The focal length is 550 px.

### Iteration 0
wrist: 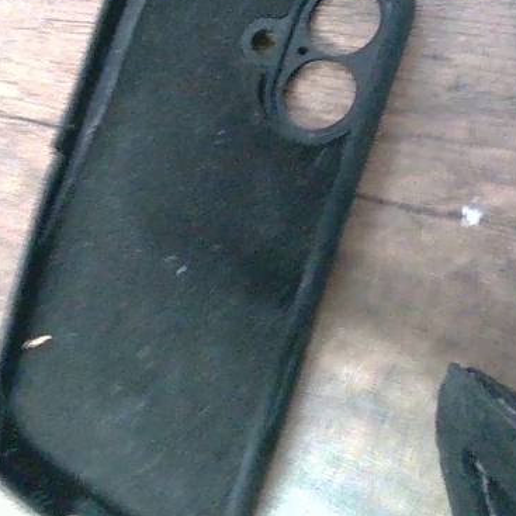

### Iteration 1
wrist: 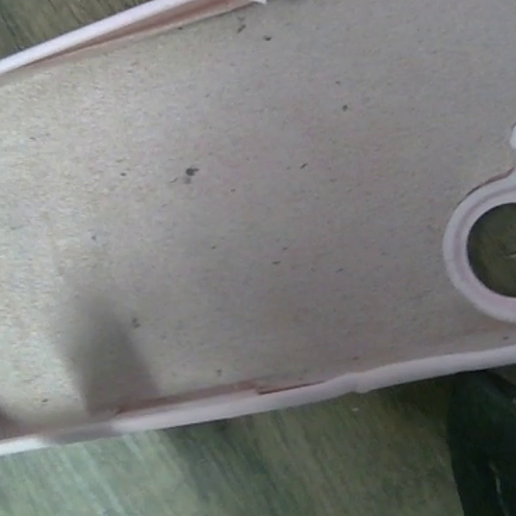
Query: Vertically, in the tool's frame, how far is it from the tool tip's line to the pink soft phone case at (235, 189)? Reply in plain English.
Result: Shift 1.1 inches up to line up.
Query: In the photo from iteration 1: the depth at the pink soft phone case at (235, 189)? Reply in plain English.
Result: 4.3 inches.
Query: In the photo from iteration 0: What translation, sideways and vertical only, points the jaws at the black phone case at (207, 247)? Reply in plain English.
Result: Jog 0.2 inches left and 0.3 inches up.

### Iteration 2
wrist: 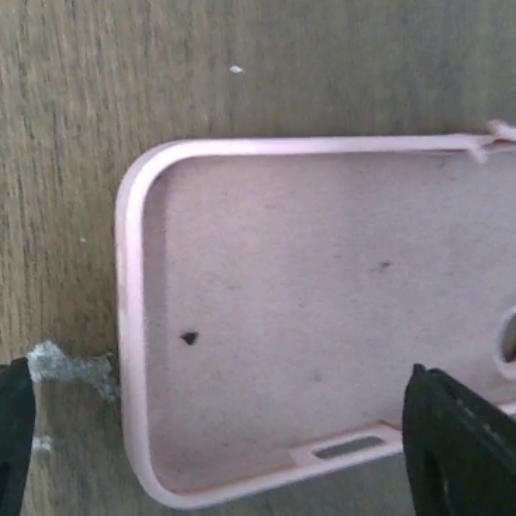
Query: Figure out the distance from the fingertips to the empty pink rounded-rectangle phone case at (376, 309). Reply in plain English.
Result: It's 2.4 inches.

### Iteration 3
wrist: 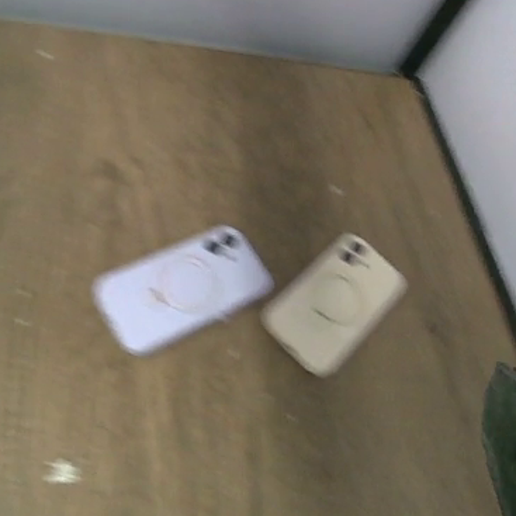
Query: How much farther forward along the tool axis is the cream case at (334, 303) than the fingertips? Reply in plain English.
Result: 14.4 inches ahead.

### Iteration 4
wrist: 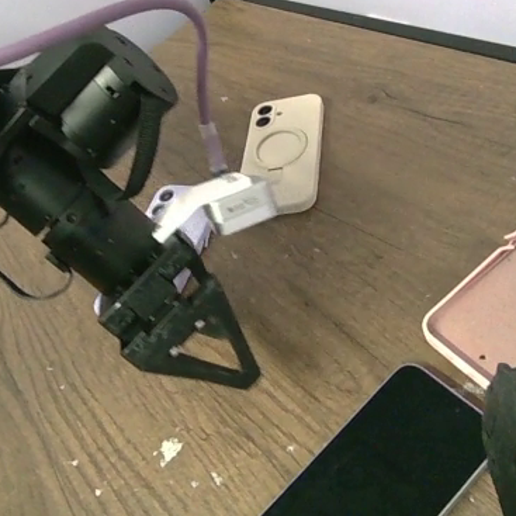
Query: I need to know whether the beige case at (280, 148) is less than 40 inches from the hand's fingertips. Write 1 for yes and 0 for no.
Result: 1
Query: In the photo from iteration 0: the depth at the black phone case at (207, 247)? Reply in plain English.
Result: Around 5.1 inches.
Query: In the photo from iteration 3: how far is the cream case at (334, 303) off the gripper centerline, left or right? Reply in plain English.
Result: Just about 4.1 inches right.
